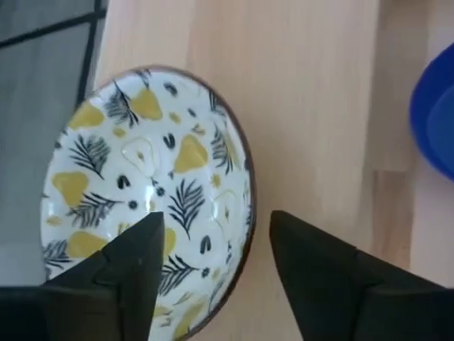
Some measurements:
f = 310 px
**Robot, is the blue mini bowl at pixel 451,100 under 10 cm from your finger tips? Yes or no?**
no

